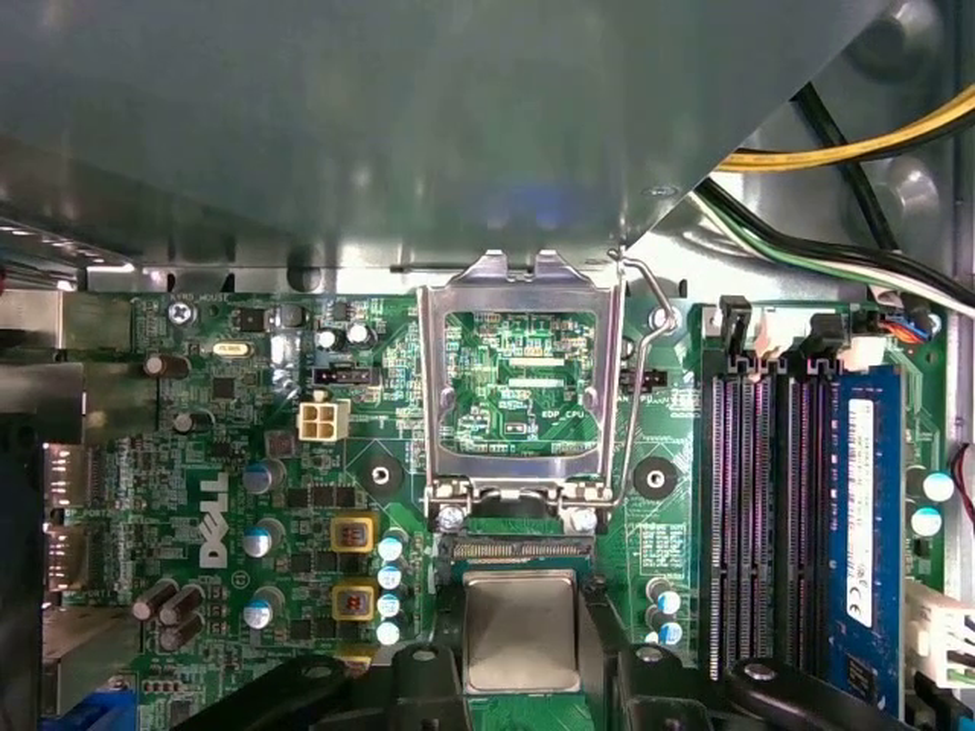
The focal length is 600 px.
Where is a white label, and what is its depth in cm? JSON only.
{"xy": [861, 407], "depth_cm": 14.4}
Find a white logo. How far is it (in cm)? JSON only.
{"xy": [210, 526], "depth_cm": 16.5}
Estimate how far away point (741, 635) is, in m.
0.16
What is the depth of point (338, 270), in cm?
17.1
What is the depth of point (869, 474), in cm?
14.0
